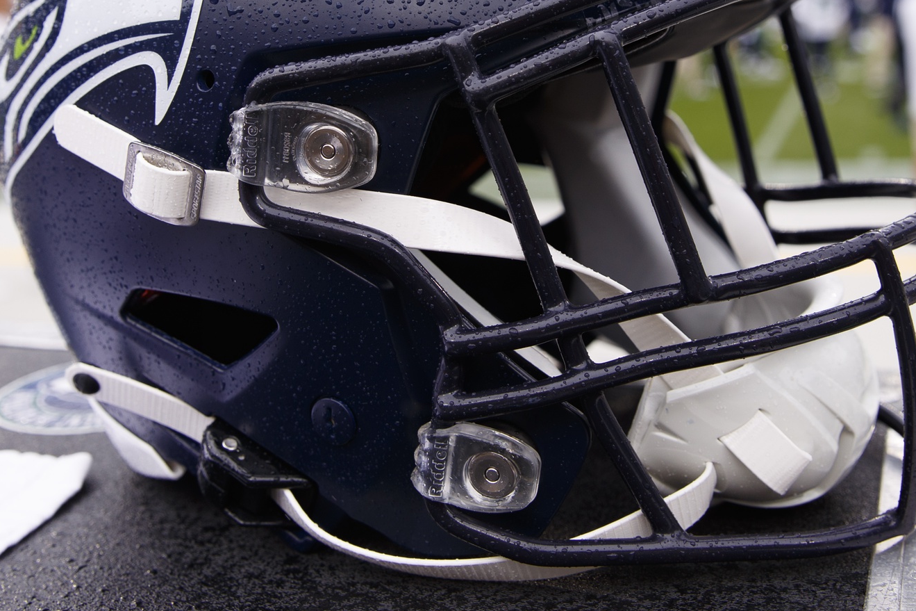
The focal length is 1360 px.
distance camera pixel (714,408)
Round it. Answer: About 45 cm.
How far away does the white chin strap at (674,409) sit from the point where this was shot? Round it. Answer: About 45 cm.
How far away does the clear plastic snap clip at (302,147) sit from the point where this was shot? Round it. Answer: About 43 cm.
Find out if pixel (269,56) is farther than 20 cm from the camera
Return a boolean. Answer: True
